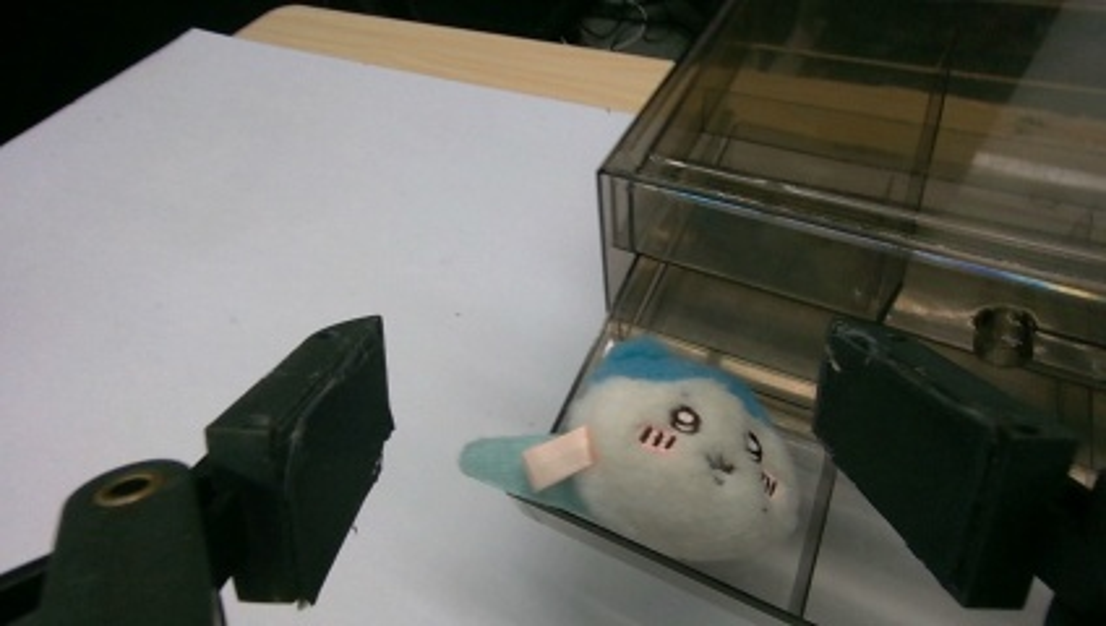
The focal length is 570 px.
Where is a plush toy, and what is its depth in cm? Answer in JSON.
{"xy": [666, 462], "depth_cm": 13.5}
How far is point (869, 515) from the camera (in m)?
0.190
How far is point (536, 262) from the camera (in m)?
0.280
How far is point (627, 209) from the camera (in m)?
0.164
